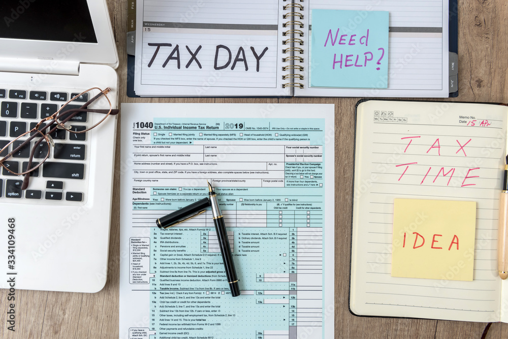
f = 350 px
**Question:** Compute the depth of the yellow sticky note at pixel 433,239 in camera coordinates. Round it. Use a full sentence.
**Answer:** The z-distance from the camera to the yellow sticky note at pixel 433,239 is 35 cm.

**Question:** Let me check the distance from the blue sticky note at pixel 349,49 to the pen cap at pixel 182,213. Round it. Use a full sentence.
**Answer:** A straight line from the blue sticky note at pixel 349,49 to the pen cap at pixel 182,213 would be 23 cm long.

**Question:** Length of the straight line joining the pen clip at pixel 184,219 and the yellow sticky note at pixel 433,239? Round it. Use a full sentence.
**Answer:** Going straight from the pen clip at pixel 184,219 to the yellow sticky note at pixel 433,239 covers 25 cm.

